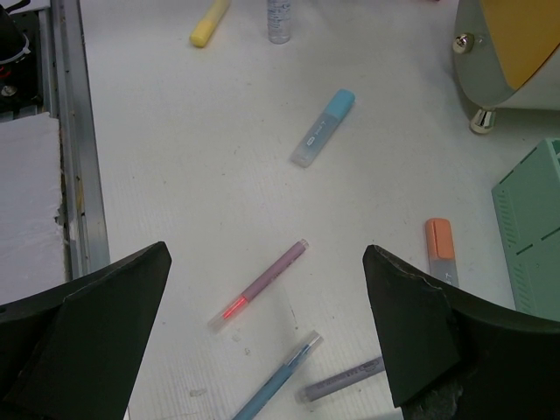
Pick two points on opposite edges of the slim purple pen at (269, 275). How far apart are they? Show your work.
Real size ≈ 12.2 cm
Endpoints: (212, 328), (307, 241)
Size in the image = √((307 − 212)² + (328 − 241)²) = 129 px
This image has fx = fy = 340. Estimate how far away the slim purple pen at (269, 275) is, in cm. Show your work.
Distance from the camera = focal length × real size / size in the image = 340 × 12.2 / 129 = 32.2 cm
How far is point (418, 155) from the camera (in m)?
0.395
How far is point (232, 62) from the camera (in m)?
0.472
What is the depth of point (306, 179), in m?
0.382
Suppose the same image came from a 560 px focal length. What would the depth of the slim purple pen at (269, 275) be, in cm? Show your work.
Distance from the camera = focal length × real size / size in the image = 560 × 12.2 / 129 = 53.0 cm
